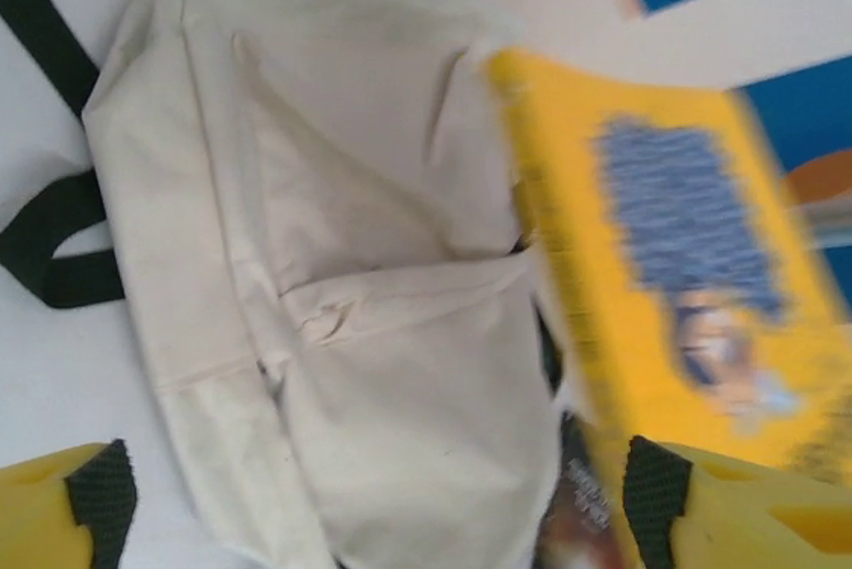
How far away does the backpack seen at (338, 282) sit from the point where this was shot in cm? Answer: 32.4 centimetres or so.
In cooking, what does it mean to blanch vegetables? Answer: It means boiling them briefly and then cooling them quickly in ice water.
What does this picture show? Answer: A cream-coloured backpack with dark straps lies on a white surface next to a blurry yellow book, with yellow and black gripper fingers at the bottom corners.
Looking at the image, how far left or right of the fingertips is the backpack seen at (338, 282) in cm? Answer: From here, 2.0 centimetres to the left.
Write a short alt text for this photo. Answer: A pale backpack and a yellow book seen from above between two gripper fingers.
